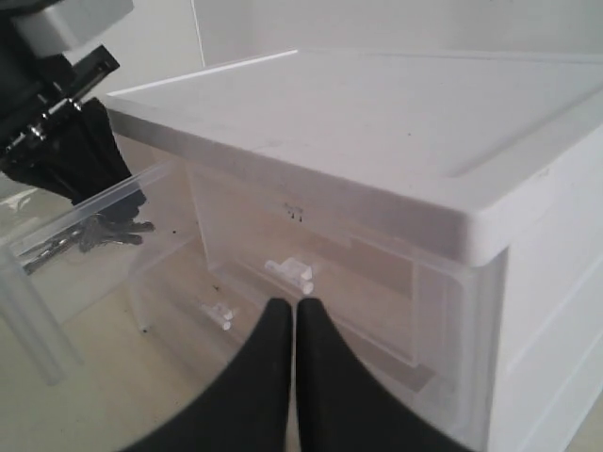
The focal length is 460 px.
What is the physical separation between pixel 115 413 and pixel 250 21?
0.67 metres

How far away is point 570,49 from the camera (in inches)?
19.98

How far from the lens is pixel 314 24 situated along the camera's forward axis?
0.73m

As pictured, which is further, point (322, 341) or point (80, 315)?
point (80, 315)

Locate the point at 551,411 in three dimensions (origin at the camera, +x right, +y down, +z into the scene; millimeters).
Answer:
(143, 116, 268)

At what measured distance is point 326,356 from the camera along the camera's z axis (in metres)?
0.09

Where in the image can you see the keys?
(109,232)

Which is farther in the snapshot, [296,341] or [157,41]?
[157,41]

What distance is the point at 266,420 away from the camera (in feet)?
0.22

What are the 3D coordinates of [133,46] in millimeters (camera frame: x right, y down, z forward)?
(-298, -290, 834)

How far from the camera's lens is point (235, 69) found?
16.32 inches

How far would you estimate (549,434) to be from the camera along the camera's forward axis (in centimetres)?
28.1

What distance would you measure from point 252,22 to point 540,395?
29.33 inches

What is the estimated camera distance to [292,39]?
2.530 feet

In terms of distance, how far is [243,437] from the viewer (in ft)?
0.20

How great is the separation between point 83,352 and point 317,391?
424 millimetres

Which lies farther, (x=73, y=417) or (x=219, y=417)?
(x=73, y=417)

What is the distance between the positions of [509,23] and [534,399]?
45.0 cm
